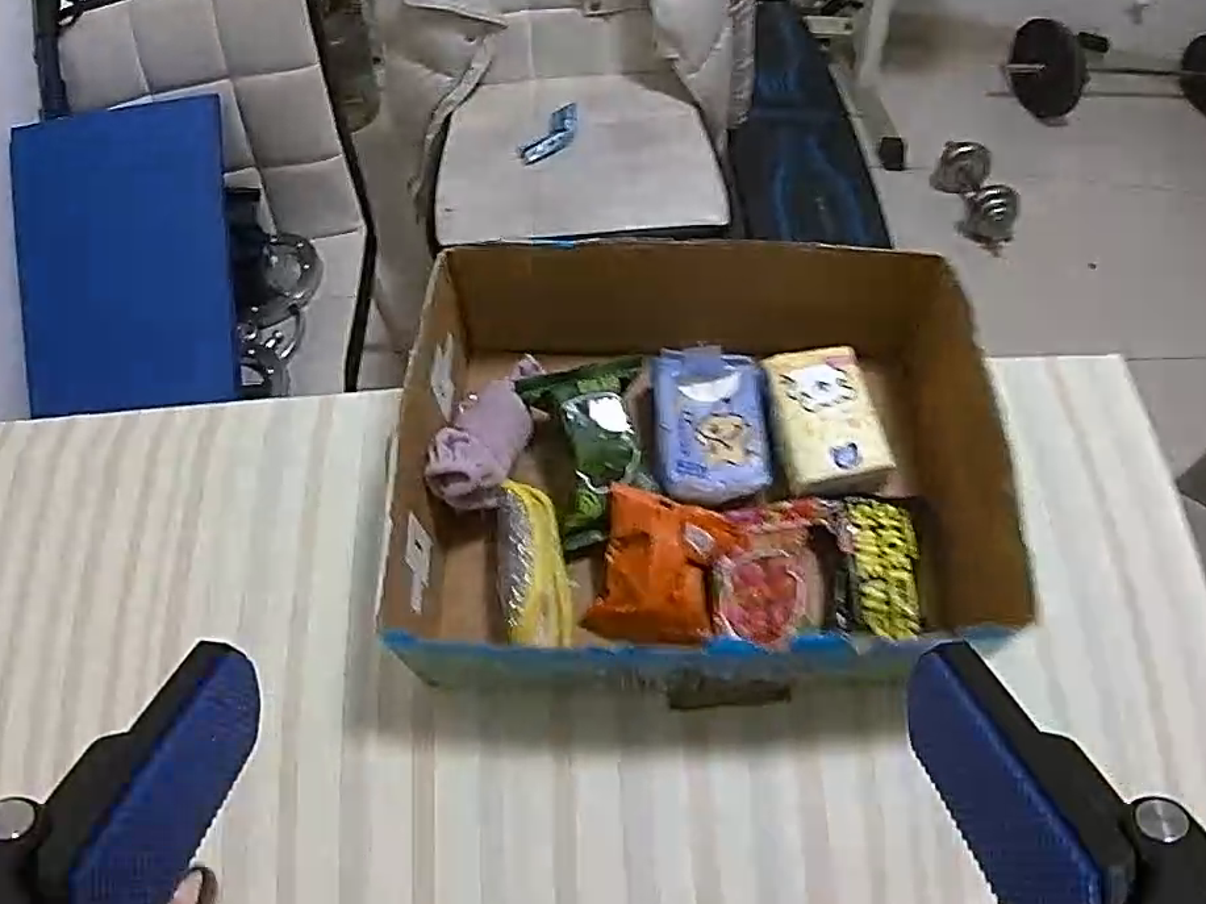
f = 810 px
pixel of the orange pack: (651, 573)
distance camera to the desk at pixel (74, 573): 472 millimeters
